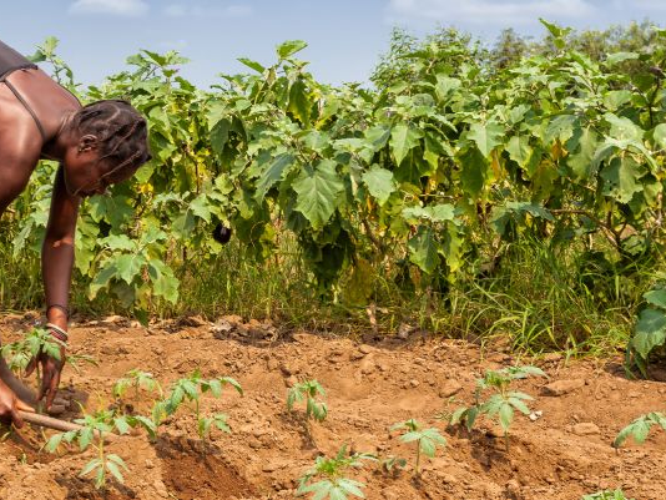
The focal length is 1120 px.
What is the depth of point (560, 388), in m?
3.95
